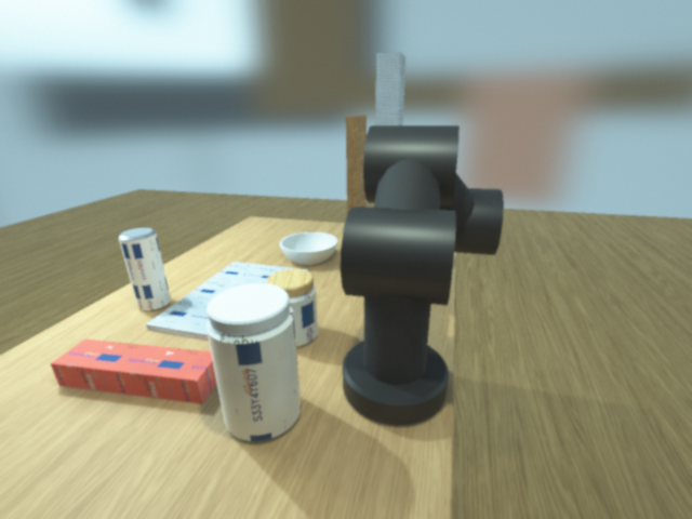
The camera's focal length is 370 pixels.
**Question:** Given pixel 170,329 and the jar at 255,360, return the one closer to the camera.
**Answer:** the jar at 255,360

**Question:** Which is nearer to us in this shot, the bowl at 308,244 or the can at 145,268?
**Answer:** the can

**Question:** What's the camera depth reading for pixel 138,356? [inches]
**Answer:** 18.0 inches

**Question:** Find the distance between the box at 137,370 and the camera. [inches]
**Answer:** 17.0 inches

